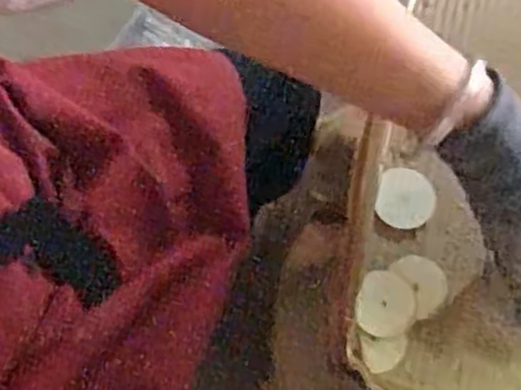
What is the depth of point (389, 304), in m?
0.489
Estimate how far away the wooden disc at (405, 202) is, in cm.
51.5
